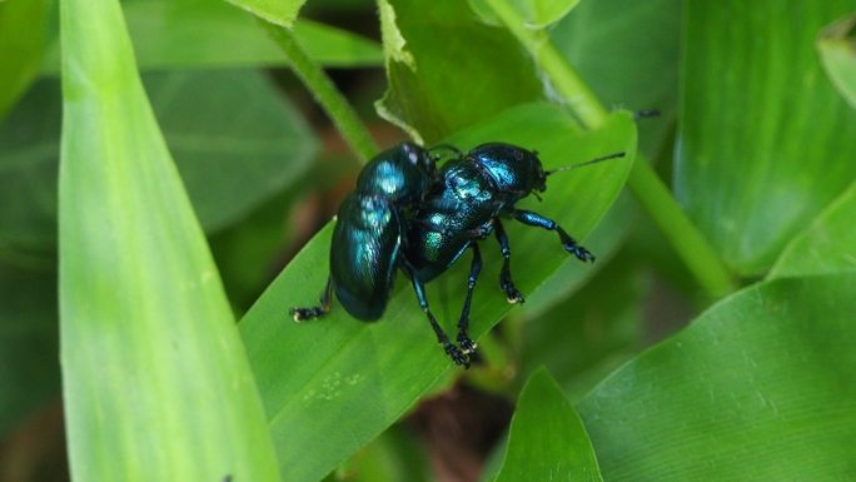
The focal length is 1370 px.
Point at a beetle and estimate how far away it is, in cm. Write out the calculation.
Pixel: (379, 238)
Edges: (362, 318), (399, 145)
Span in the image = sqrt((399 - 362)^2 + (318 - 145)^2) = 177 px
True span ≈ 1.2 cm
Distance from the camera = focal length * true span / span in the image = 1370 * 1.2 / 177 = 9.3 cm
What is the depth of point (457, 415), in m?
0.130
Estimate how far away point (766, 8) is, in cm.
10.0
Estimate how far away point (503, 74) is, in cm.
9.8
